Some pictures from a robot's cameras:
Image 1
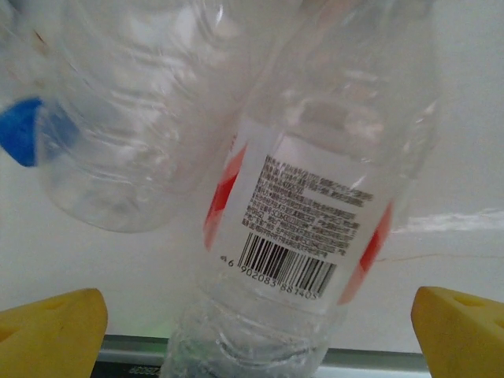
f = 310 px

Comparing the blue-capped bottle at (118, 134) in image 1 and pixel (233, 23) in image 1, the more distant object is the blue-capped bottle at (118, 134) in image 1.
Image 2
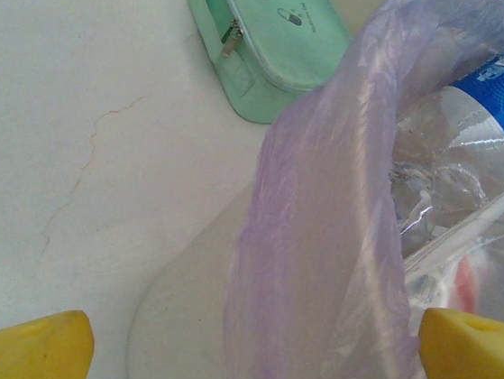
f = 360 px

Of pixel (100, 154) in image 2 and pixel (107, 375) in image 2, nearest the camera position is pixel (107, 375) in image 2.
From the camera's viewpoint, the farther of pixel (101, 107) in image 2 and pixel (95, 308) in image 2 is pixel (101, 107) in image 2.
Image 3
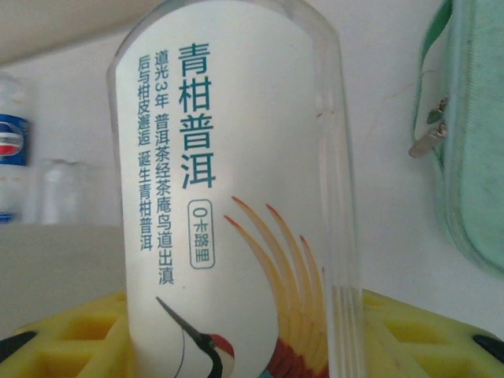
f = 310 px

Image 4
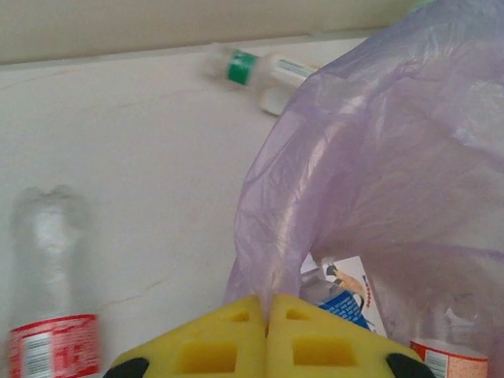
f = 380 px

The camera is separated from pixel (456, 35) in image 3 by 7.4in.
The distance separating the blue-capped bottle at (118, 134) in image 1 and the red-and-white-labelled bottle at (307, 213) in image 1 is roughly 4.3in.
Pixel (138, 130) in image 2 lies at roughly 15.9in from the camera.
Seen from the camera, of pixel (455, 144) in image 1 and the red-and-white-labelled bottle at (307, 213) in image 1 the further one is pixel (455, 144) in image 1.
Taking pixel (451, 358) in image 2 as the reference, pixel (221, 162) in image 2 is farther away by 14.4in.
